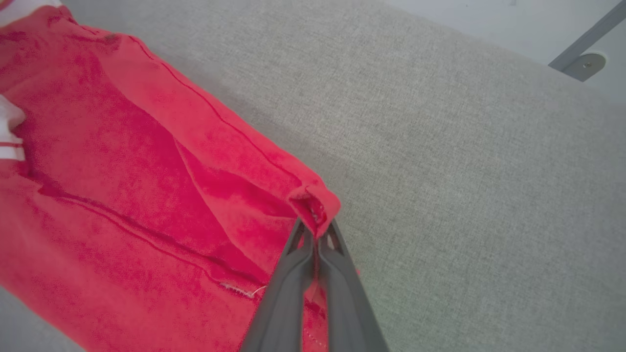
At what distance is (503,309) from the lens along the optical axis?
15.9 cm

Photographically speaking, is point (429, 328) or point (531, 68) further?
point (531, 68)

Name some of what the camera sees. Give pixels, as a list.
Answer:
- grey metal bracket [581, 60]

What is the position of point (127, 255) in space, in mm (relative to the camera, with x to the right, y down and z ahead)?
(-125, 54, 159)

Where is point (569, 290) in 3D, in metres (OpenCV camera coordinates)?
(0.184, 0.083, 0.164)

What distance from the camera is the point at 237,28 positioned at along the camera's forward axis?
22.0 cm

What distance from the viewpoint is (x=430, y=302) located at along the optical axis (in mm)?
159

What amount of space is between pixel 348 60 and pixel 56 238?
0.863ft

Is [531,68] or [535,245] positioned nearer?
[535,245]

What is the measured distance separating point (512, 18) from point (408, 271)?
0.390 m

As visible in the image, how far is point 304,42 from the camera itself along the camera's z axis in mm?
217

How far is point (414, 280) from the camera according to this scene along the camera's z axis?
162 millimetres

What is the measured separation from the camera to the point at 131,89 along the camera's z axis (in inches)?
7.20

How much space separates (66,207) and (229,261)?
0.127m

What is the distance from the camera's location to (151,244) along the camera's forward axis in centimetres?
16.1

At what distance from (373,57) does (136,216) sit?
22.9cm

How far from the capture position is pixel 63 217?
165 mm
